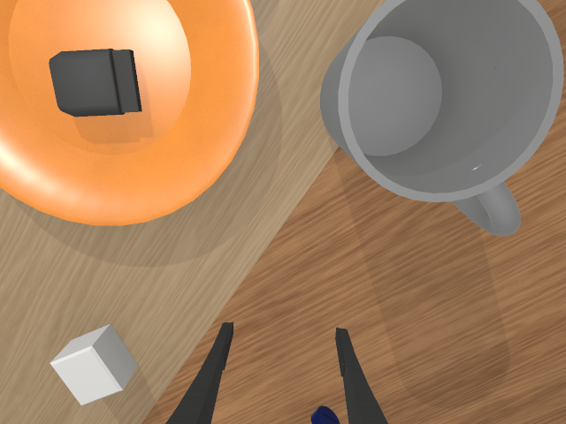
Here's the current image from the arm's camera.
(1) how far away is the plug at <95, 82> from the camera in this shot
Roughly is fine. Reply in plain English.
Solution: I'd estimate 184 mm.
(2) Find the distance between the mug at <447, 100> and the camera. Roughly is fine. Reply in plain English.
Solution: I'd estimate 183 mm.
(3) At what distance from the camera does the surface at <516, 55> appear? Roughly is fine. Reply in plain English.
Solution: It's 121 mm away.
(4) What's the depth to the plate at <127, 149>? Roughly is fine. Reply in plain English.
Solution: About 204 mm from the camera.
